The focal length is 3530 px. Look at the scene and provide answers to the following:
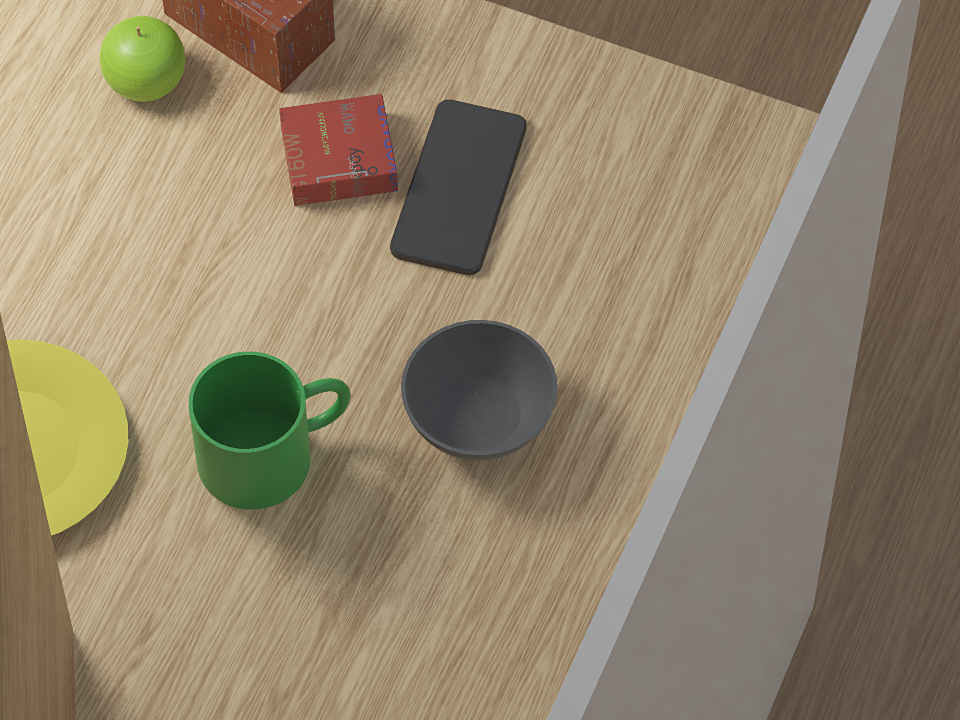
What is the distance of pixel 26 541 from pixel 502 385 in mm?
526

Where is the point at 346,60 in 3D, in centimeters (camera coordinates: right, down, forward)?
(-10.7, -23.9, 281.6)

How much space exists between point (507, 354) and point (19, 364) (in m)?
0.37

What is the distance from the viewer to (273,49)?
2.75 m

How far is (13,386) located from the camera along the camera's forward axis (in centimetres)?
222.8

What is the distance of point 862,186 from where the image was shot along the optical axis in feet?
8.83

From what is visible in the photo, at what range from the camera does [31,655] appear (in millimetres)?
2218

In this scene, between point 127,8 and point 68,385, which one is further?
point 127,8

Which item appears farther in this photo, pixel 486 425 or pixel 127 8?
pixel 127 8

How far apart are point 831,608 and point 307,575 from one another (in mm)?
1047

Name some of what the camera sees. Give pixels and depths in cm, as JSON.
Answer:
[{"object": "phone", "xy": [458, 187], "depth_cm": 274.4}, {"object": "mug", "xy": [256, 427], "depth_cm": 264.0}]

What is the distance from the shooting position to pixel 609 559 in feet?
8.49

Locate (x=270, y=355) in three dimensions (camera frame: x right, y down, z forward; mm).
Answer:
(-153, -3, 2576)

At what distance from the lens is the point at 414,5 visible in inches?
111.93

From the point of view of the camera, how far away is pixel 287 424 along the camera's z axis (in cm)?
264.1

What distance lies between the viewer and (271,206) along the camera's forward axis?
274.5 centimetres

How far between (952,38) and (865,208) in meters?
1.15
